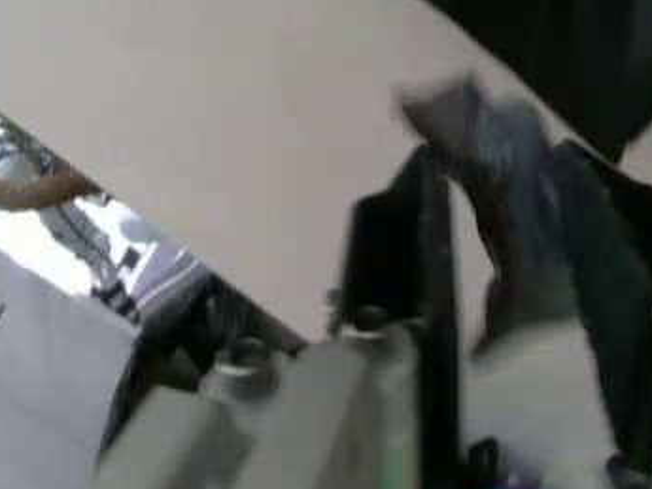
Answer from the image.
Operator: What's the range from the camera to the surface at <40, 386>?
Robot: 111.2 cm.
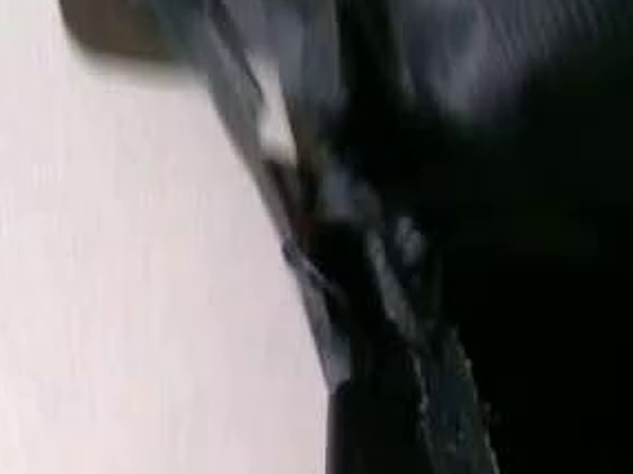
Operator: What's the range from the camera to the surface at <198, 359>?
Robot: 23.0 cm.
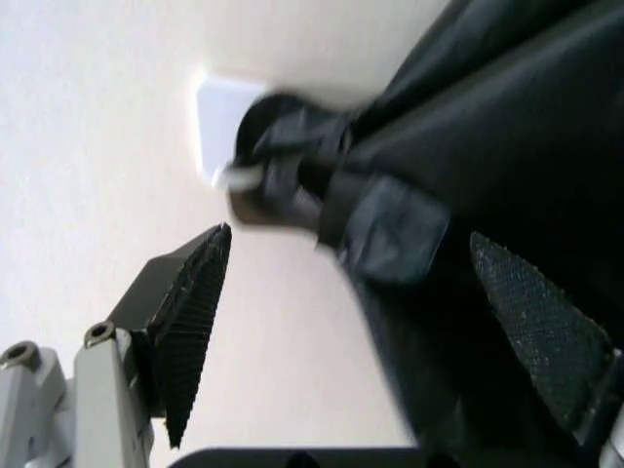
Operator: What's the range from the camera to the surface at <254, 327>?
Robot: 25.2 cm.
